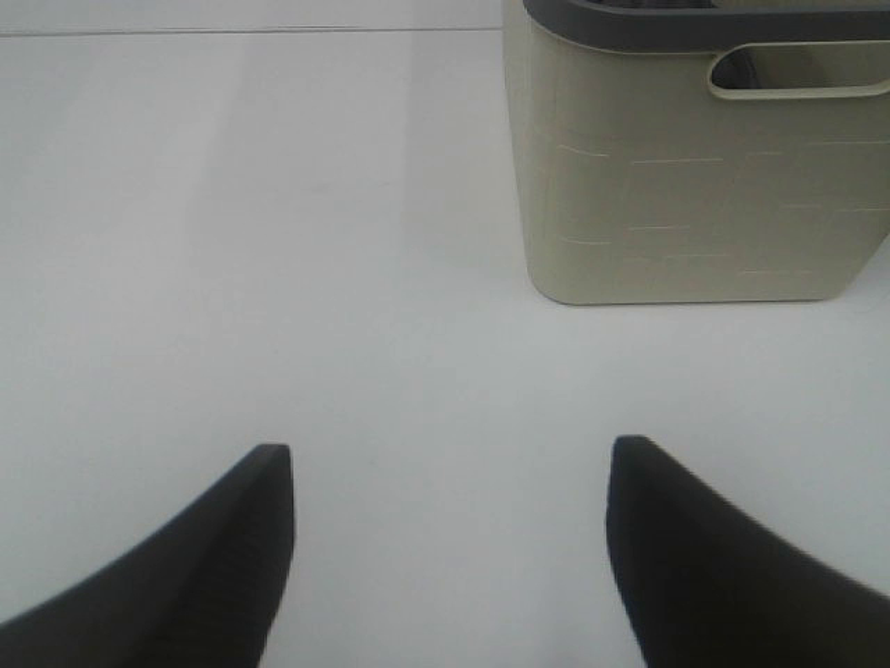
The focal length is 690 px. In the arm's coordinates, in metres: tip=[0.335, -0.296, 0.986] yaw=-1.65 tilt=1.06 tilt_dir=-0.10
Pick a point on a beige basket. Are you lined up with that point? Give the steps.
Beige basket: pixel (666, 180)
Where the gripper would land if it went straight down: below the picture
Offset right in the picture ≈ 0.129 m
Offset up in the picture ≈ 0.241 m
Picture right, in the arm's axes = (cos(yaw), sin(yaw)) = (cos(-1.65), sin(-1.65)) = (-0.079, -0.997)
Picture up, in the arm's axes = (-sin(yaw), cos(yaw)) = (0.997, -0.079)
Move = offset right * picture right + offset up * picture up = 0.129 * (-0.079, -0.997) + 0.241 * (0.997, -0.079) = (0.230, -0.148) m
Goal = tip + move = (0.335, -0.296) + (0.230, -0.148) = (0.565, -0.444) m
Length of the move = sqrt(0.230^2 + (-0.148)^2) = 0.274 m
Lined up (within 0.02 m)? 0.274 >= 0.02, so no
